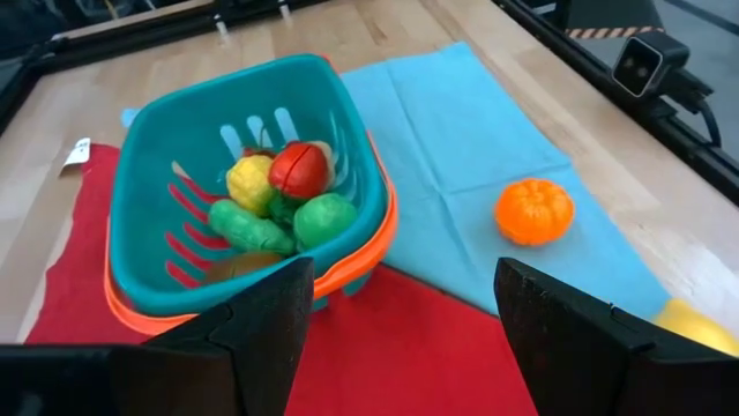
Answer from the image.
Alignment to the basket near (278, 103), two components please: lateral and vertical.
A: right: 4.0 in, up: 1.3 in
B: left: 4.0 in, up: 1.3 in
C: left: 4.0 in, down: 1.3 in
D: right: 4.0 in, down: 1.3 in
B: left: 4.0 in, up: 1.3 in
Compute the distance along the gripper's forward axis from the finger tips to the produce near (247, 184).
A: 8.0 in
B: 2.0 in
C: 16.2 in
D: 4.0 in
A: 8.0 in
Forward distance along the tool axis, fingertips to the basket near (278, 103)?
A: 1.0 in
B: 2.2 in
C: 4.9 in
D: 10.7 in
D: 10.7 in
Measured only along the gripper's pointing direction, how far away from the fingertips is the orange toy pumpkin near (535, 207)?
A: 0.6 in
B: 1.3 in
C: 5.8 in
D: 2.8 in
C: 5.8 in
